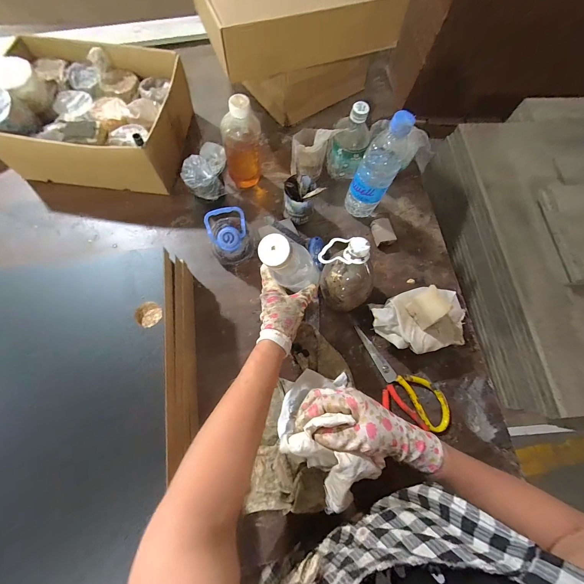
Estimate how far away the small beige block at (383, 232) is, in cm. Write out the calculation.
Endpoints: (379, 218), (388, 244)
Actual size ≈ 5.7 cm
Size in pixels = sqrt((388 - 379)^2 + (244 - 218)^2) = 28 px
Focal length ≈ 280 px
Distance from the camera = focal length * actual size / size in pixels = 280 * 5.7 / 28 = 57.0 cm
